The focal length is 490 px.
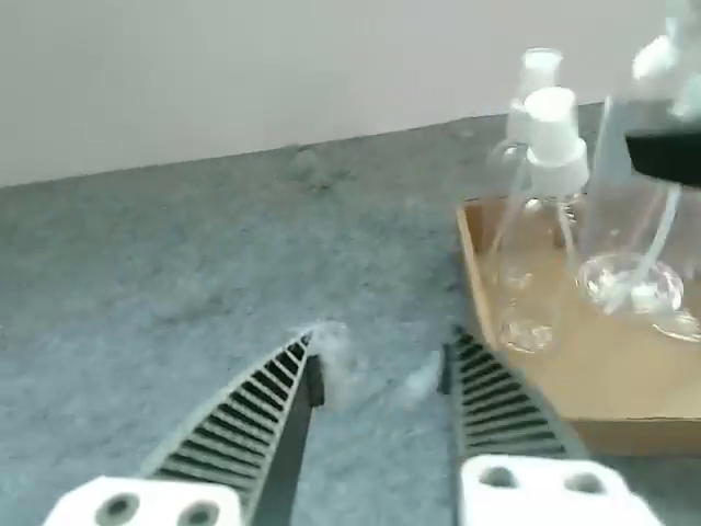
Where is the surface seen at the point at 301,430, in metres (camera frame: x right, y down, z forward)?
(-0.011, 0.038, 0.112)

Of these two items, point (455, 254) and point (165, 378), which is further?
point (455, 254)

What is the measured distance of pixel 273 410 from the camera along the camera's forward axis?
0.331ft

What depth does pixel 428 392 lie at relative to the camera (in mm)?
268

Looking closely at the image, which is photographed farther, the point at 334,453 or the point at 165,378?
the point at 165,378

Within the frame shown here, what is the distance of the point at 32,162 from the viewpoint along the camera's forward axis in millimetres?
487

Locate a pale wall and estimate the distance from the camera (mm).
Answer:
(274, 66), 445 mm

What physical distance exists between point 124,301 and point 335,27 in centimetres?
28.3

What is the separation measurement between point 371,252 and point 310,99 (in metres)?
0.189

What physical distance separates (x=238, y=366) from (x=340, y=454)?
8.5 centimetres

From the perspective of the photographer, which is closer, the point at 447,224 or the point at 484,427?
the point at 484,427

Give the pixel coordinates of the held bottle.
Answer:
(642, 251)

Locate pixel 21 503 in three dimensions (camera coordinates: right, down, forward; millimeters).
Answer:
(-166, 123, 250)

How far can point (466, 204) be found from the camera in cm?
32.9

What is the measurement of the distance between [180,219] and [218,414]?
347 mm

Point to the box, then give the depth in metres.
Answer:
[570,373], 0.267 metres

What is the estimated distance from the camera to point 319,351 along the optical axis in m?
0.126

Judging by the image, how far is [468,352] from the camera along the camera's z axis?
0.371 feet

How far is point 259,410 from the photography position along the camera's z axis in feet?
0.328

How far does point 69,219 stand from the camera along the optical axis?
1.433 ft
